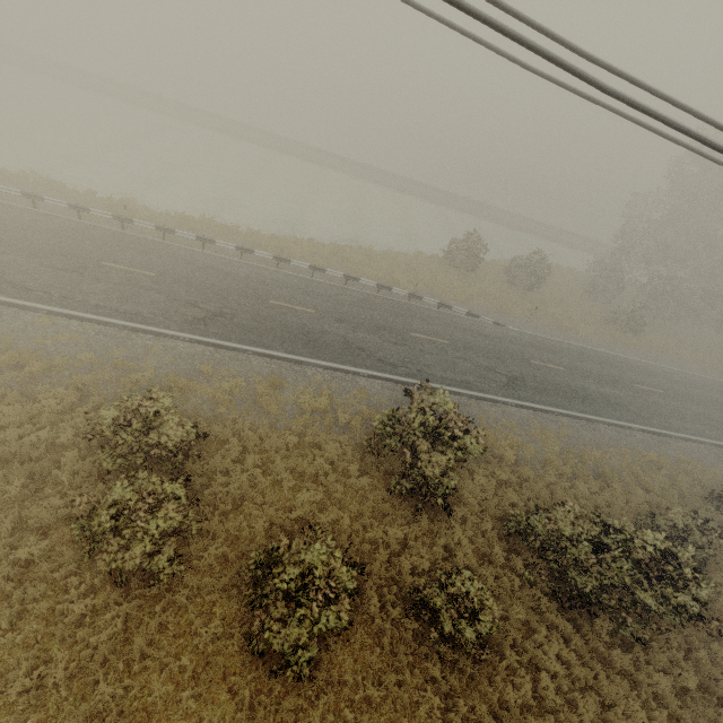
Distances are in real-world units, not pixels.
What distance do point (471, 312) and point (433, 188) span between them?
107 ft

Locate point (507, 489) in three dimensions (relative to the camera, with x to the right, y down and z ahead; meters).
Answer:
(5.42, 4.75, 13.38)

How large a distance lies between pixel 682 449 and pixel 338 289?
20174 millimetres

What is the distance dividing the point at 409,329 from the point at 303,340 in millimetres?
6189

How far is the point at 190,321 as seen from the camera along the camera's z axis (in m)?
15.0

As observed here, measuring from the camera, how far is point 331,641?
27.3 ft

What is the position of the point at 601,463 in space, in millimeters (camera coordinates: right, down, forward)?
(10698, 4556, 16109)

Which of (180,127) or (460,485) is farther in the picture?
(180,127)

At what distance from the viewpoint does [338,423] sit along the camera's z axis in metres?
13.5

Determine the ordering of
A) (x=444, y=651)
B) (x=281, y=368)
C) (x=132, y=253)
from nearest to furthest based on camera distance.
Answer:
(x=444, y=651) → (x=281, y=368) → (x=132, y=253)

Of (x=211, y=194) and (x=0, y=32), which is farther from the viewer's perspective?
(x=0, y=32)

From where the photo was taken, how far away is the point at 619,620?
10586 mm

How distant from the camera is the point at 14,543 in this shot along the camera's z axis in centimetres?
823

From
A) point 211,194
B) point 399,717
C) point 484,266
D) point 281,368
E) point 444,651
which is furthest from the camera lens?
point 484,266

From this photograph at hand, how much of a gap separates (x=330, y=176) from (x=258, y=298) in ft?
100

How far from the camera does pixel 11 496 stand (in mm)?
8734

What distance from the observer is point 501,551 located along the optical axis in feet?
36.2

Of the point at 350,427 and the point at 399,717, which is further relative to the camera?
the point at 350,427

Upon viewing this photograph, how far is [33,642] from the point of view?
23.5 ft

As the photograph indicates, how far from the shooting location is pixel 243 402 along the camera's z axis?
12.9 meters
